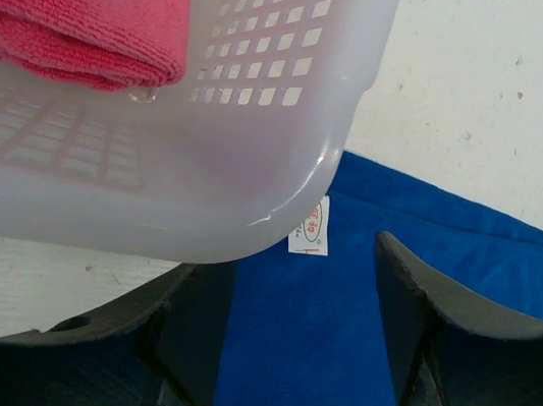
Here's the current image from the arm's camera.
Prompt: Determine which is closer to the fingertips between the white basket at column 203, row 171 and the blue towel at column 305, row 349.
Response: The white basket.

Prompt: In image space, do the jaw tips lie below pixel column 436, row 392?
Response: No.

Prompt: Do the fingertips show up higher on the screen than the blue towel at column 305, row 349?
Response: Yes.

